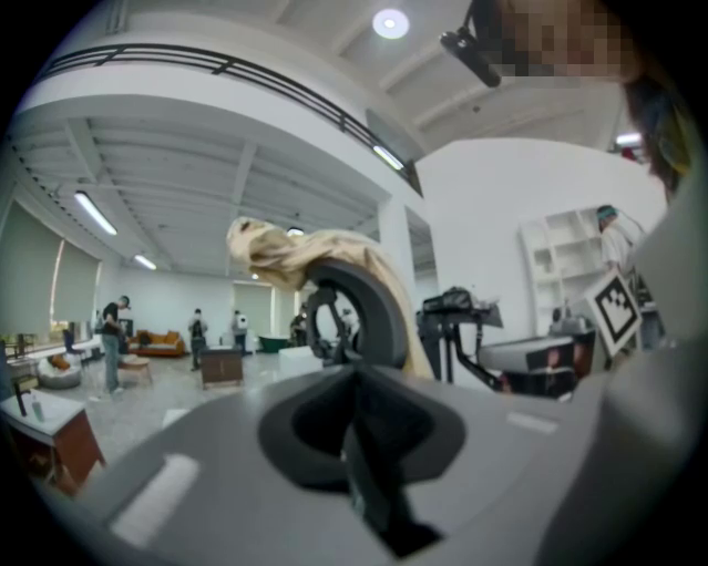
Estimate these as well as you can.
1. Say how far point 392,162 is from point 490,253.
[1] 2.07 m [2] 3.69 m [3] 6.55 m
[1] 2.07 m
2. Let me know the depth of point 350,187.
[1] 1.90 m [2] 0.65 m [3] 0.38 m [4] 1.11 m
[1] 1.90 m
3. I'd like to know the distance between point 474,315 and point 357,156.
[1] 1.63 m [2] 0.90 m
[1] 1.63 m
